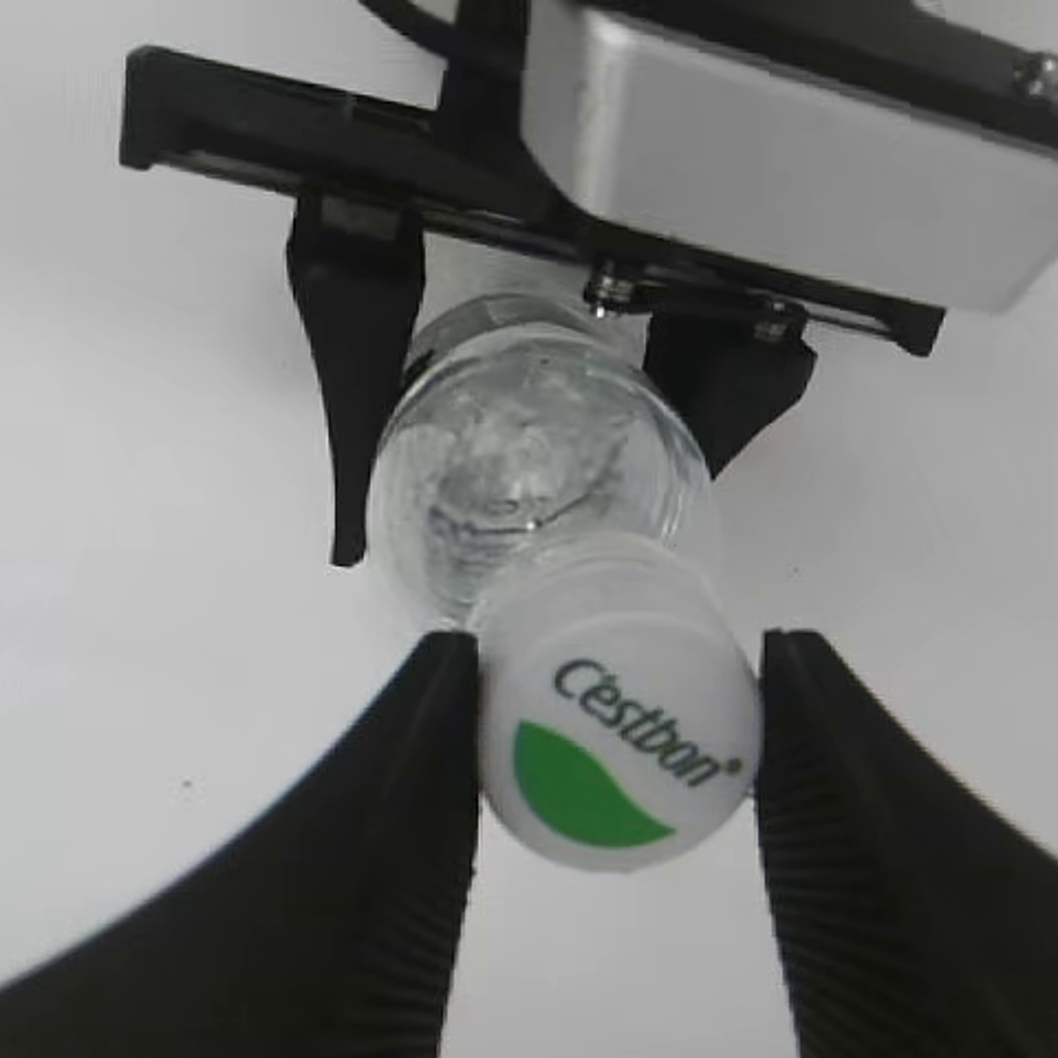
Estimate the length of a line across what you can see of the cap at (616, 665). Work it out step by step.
True span ~ 4.0 cm
Edges: (612, 532), (624, 871)
Span in pixels = sqrt((624 - 612)**2 + (871 - 532)**2) = 339 px
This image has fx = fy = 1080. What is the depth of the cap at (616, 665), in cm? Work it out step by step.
Depth = focal length * true span / span in pixels = 1080 * 4.0 / 339 = 12.7 cm
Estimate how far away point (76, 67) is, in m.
0.256
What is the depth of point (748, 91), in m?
0.127
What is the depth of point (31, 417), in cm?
27.4
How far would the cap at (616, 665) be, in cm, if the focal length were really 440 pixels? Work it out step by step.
Depth = focal length * true span / span in pixels = 440 * 4.0 / 339 = 5.2 cm
